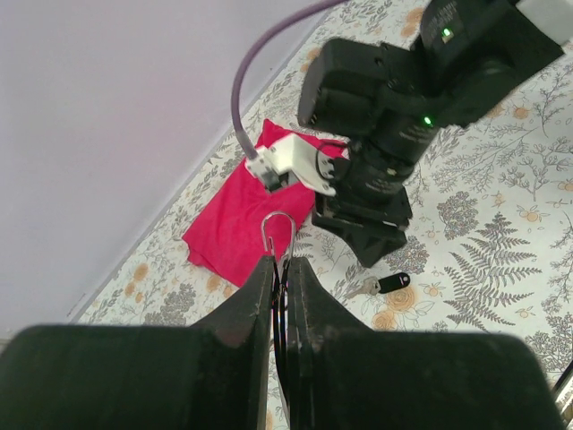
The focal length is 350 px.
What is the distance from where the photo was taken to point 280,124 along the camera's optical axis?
0.730m

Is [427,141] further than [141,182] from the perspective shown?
No

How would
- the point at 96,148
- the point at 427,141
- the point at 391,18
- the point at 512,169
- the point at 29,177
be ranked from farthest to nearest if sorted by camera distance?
the point at 391,18 → the point at 96,148 → the point at 29,177 → the point at 512,169 → the point at 427,141

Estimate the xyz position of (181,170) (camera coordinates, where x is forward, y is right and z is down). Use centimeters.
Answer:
(79.8, -24.7, -11.3)

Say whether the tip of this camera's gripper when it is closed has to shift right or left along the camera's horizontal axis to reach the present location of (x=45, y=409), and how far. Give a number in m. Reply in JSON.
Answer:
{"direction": "left", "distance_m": 0.016}

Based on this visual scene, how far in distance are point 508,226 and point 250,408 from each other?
482 mm

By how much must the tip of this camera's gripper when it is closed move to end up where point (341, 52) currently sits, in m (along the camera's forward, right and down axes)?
(0.093, 0.041, -0.136)

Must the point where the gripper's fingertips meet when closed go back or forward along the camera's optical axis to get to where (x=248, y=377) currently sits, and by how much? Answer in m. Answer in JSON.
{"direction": "back", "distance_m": 0.098}

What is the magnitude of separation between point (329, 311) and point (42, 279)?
811mm

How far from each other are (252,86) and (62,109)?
0.400 m

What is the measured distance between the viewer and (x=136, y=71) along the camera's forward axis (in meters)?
0.640

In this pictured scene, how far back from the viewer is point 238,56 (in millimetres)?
760

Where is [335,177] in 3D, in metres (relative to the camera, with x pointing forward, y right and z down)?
(0.342, 0.046, -0.041)

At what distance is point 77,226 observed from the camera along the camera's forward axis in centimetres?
70.0

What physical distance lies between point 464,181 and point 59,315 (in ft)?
2.793

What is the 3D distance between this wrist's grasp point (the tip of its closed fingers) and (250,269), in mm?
440

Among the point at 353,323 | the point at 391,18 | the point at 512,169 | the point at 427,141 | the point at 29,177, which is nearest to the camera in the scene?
the point at 353,323

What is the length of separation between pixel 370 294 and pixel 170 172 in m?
0.525

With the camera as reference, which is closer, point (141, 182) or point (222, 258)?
point (222, 258)

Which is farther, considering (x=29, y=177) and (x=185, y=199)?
(x=185, y=199)

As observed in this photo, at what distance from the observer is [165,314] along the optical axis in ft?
2.124

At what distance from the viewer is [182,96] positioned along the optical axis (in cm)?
71.9

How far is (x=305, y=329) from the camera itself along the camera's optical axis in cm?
7.3

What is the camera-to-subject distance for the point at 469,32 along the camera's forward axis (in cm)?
21.4

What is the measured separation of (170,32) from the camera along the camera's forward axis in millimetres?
648

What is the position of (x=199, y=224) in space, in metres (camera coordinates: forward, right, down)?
(0.673, -0.173, 0.009)

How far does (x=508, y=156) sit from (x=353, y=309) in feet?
1.005
